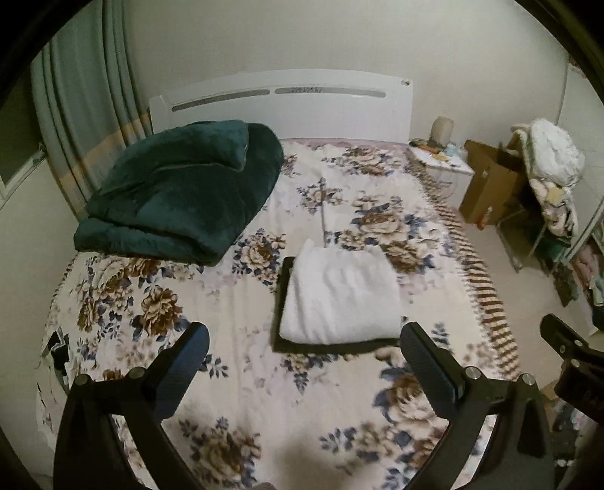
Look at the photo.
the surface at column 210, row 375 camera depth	44.3 cm.
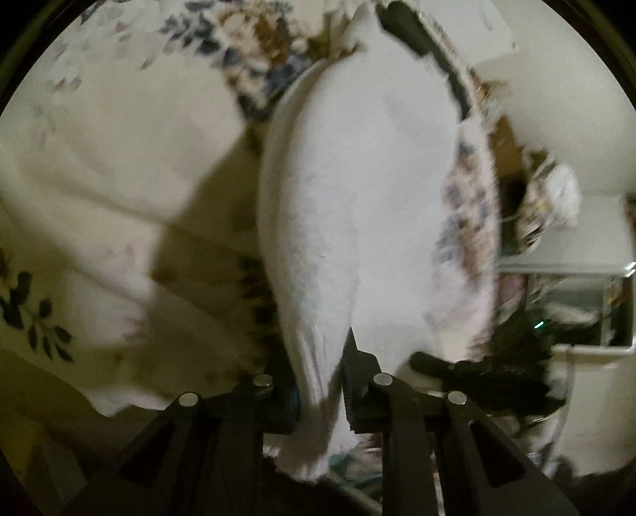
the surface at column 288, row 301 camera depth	9.0 cm.
